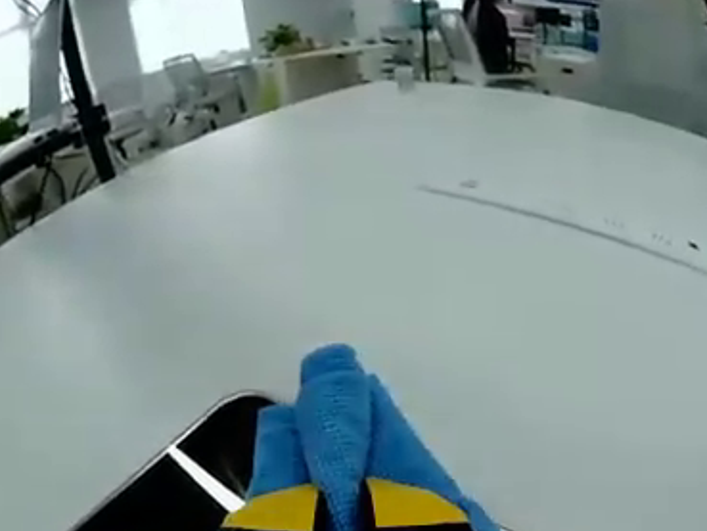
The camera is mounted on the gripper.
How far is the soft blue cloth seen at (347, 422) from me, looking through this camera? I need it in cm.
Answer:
11.7 centimetres.
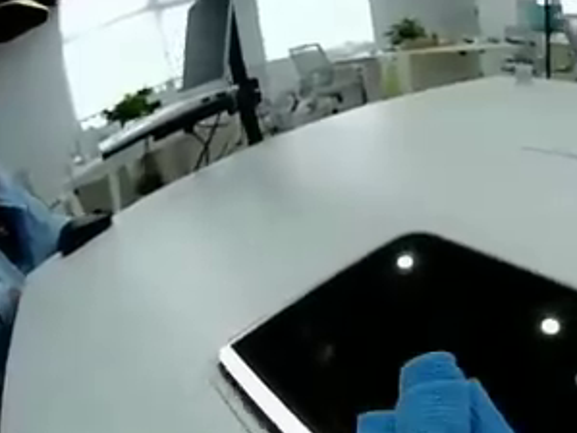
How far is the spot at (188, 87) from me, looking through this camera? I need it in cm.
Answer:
96.7 centimetres.
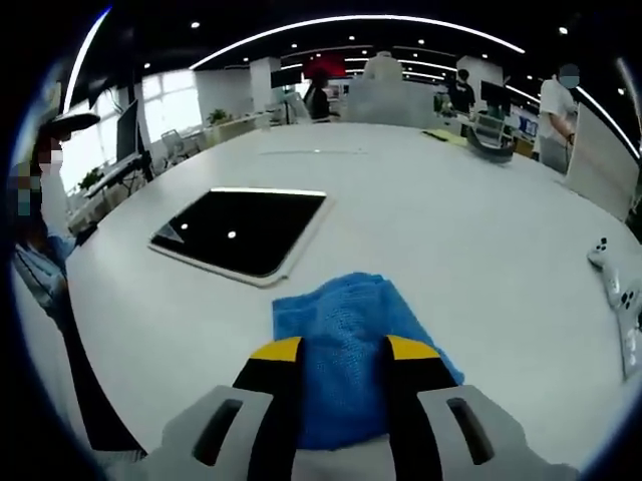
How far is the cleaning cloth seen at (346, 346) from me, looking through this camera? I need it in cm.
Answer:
9.7 centimetres.
